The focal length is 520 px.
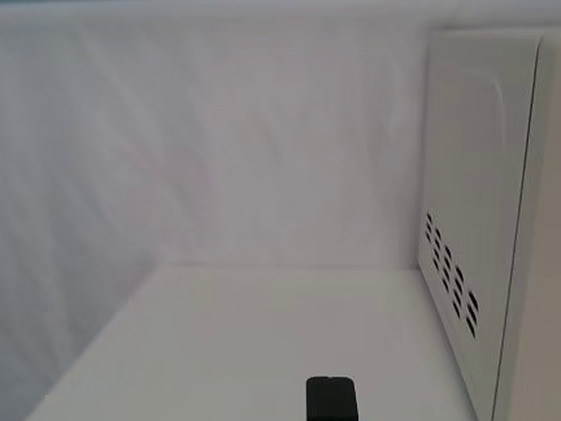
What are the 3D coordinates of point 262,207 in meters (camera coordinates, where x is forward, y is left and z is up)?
(0.563, 0.019, 0.004)

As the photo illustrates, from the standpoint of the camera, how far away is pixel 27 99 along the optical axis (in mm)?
543

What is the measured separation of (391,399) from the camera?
0.36 meters

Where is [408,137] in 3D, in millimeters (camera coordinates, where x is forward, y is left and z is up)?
(517, -130, 74)

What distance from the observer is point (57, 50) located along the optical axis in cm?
52.2

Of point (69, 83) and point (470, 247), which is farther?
point (69, 83)

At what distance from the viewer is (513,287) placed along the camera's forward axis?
0.843 feet

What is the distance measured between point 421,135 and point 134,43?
0.30 meters

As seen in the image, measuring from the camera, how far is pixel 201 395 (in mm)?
371

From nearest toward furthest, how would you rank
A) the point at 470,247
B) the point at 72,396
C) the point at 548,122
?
the point at 548,122 → the point at 470,247 → the point at 72,396

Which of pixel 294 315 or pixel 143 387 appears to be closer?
pixel 143 387

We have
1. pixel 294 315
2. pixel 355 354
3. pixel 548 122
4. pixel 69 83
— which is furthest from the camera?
pixel 69 83

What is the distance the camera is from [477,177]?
0.32m

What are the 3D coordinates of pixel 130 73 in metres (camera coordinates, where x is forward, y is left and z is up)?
(0.523, 0.151, 0.138)

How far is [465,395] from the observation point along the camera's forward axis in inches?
14.08

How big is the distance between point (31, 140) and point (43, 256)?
13.7 cm

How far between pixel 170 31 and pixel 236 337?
0.30m

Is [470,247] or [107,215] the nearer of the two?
[470,247]

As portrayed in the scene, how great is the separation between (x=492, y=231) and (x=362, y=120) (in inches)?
9.99

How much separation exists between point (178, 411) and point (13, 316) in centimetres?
38.7

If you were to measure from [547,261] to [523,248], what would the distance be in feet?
0.04

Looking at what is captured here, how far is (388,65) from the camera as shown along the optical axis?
0.49 metres

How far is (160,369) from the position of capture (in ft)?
1.32
